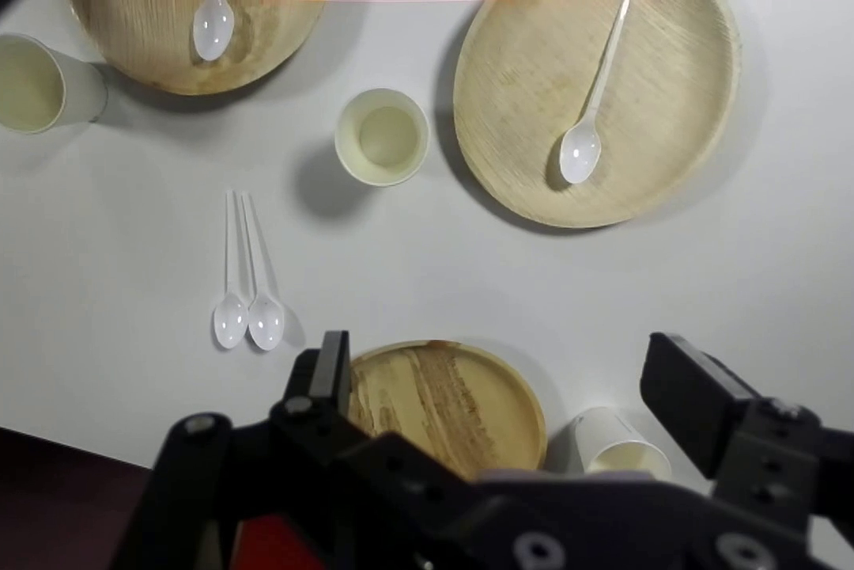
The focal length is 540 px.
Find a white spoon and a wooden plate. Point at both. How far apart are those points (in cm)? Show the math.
White spoon: pixel (232, 309), depth: about 57.5 cm
Wooden plate: pixel (534, 46), depth: about 48.7 cm
Gap across the image: about 38.3 cm
Depth gap = 57.5 - 48.7 = 8.8 cm
Distance = sqrt(gap across the image^2 + depth gap^2) = sqrt(38.3^2 + 8.8^2) = 39.3 cm
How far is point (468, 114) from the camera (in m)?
0.496
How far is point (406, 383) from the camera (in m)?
0.584
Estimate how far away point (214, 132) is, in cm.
52.8
